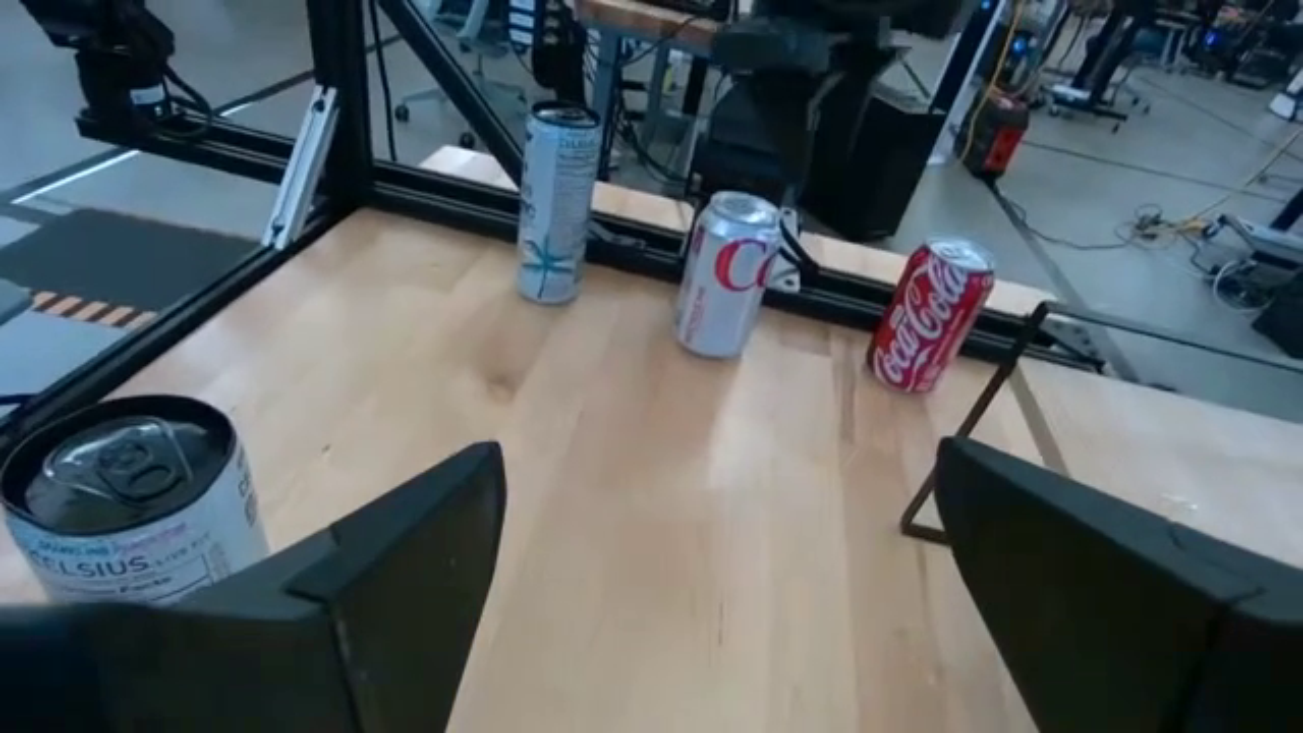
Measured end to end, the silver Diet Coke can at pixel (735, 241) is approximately 0.133 m.
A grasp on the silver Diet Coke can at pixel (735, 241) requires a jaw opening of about 0.063 m.
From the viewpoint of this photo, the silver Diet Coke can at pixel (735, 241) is 0.478 m away.
